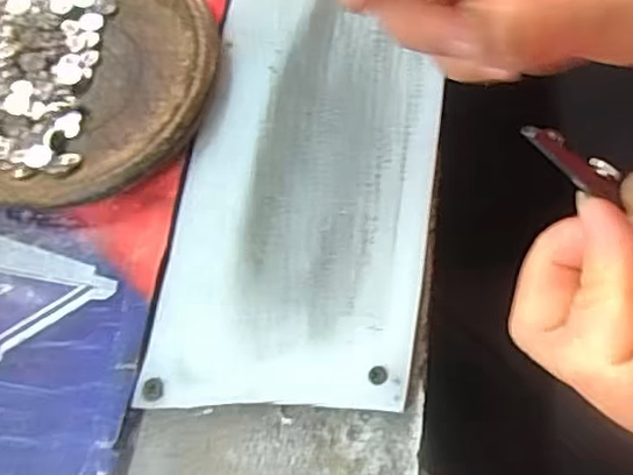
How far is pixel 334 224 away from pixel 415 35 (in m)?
0.09

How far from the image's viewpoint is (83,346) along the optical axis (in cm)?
27.4

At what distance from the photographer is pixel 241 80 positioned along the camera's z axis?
282 mm

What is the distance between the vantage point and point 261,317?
0.26 metres

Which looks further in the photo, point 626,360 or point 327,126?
point 327,126

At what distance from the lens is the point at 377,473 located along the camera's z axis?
244 millimetres

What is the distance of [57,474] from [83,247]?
0.08 metres

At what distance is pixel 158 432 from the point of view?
0.867ft

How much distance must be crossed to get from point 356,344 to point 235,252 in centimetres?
5.7

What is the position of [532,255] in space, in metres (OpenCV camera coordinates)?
(0.061, 0.005, 0.182)

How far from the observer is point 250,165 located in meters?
0.27

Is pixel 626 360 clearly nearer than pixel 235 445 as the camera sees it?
Yes

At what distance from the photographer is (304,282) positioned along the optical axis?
25.6 centimetres

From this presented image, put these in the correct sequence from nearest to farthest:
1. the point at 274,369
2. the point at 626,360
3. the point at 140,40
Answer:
the point at 626,360
the point at 274,369
the point at 140,40

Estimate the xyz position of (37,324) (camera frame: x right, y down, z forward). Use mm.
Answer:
(-95, 28, 281)

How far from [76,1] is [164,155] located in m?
0.09

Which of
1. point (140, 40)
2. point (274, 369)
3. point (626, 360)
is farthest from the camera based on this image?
point (140, 40)

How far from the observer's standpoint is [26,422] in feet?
0.89

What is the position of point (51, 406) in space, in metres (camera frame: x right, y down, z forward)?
(-0.086, 0.055, 0.271)

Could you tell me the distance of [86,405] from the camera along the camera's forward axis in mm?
268

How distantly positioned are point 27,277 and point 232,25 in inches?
4.83

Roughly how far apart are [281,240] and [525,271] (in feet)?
0.35
